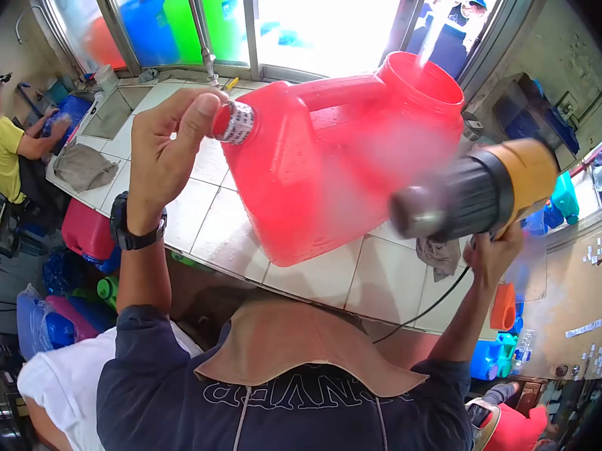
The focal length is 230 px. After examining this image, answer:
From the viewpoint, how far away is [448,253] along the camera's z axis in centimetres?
55.3

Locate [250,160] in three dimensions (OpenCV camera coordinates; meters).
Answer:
(-0.045, -0.059, 0.199)

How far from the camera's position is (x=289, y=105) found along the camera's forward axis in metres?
0.179

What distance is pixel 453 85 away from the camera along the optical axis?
21.5 cm

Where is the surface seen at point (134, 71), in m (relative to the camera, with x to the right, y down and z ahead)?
(-0.810, -0.767, 0.719)

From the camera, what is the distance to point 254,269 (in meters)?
0.530

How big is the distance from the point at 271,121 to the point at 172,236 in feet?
1.628

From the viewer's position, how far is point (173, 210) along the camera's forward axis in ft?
1.827

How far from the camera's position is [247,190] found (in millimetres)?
210

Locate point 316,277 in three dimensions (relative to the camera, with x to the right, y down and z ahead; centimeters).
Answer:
(3.7, 12.3, 53.5)

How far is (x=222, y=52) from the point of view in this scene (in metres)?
0.695

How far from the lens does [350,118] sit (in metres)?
0.206

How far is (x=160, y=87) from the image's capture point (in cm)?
73.9
